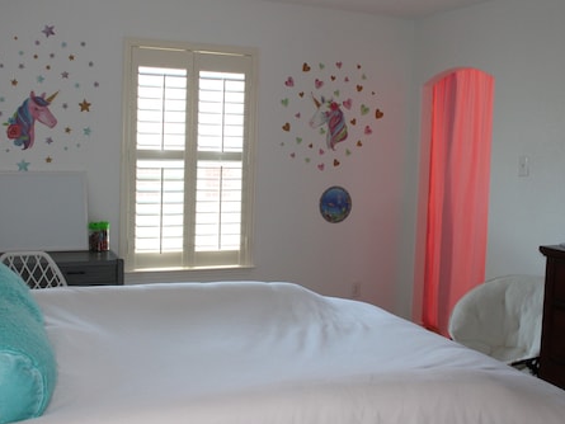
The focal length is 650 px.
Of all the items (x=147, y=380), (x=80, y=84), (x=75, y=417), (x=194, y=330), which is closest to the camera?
(x=75, y=417)

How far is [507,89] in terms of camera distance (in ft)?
13.9

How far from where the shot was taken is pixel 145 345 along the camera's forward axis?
2138mm

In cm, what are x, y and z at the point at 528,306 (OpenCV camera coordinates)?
(126, 48, 345)

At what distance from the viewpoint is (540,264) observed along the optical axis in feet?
13.2

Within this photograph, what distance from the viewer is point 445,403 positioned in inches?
71.6

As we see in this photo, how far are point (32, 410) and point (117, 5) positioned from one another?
3.15 metres

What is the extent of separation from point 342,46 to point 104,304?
9.68 ft

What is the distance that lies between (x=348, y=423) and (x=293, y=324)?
80cm

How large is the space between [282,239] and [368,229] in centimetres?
72

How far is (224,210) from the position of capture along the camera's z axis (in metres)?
4.51

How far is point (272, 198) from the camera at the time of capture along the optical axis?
4.64 m

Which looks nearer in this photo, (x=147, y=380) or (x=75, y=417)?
(x=75, y=417)

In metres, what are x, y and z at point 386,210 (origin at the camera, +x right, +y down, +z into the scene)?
(0.79, -0.02, 5.06)

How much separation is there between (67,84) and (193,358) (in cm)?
256

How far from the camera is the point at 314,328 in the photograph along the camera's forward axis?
7.99 ft

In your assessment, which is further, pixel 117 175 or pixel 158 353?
pixel 117 175

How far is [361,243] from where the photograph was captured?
4996 millimetres

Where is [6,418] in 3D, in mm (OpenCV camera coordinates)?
(-638, 478, 1492)

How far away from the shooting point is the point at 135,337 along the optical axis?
2227 mm

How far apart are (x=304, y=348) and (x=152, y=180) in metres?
2.37

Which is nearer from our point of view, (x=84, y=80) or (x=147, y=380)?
(x=147, y=380)

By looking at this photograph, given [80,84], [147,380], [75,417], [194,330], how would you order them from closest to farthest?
[75,417] < [147,380] < [194,330] < [80,84]
